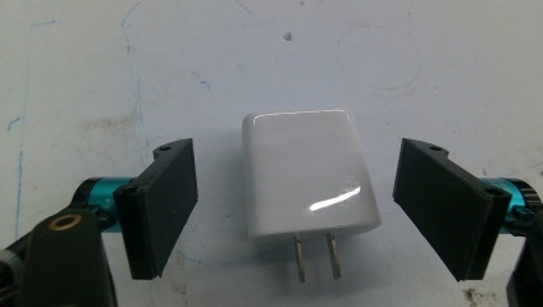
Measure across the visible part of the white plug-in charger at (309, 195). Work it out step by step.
Actual size ≈ 4.5 cm
Endpoints: (246, 199), (372, 192)
Size in pixels = √((372 − 246)² + (199 − 192)²) = 126 px
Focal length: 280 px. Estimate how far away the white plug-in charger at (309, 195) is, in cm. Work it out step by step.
Distance from the camera = focal length × actual size ÷ size in pixels = 280 × 4.5 ÷ 126 = 10.0 cm
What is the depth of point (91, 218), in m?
0.062
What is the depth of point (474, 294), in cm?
11.0
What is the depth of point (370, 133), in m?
0.141
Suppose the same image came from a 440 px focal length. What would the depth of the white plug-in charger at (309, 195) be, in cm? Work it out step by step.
Distance from the camera = focal length × actual size ÷ size in pixels = 440 × 4.5 ÷ 126 = 15.7 cm
